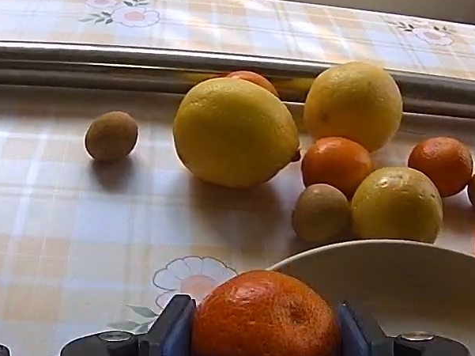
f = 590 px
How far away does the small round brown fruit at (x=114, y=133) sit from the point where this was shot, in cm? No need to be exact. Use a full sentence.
The small round brown fruit at (x=114, y=133) lies at roughly 30 centimeters from the camera.
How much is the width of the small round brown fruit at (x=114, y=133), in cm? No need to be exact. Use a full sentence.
The breadth of the small round brown fruit at (x=114, y=133) is about 3 centimeters.
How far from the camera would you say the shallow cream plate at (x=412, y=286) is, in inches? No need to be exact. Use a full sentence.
The depth of the shallow cream plate at (x=412, y=286) is 10 inches.
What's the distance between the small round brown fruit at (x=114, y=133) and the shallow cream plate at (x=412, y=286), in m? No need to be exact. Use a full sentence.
The segment joining the small round brown fruit at (x=114, y=133) and the shallow cream plate at (x=412, y=286) has a length of 0.17 meters.
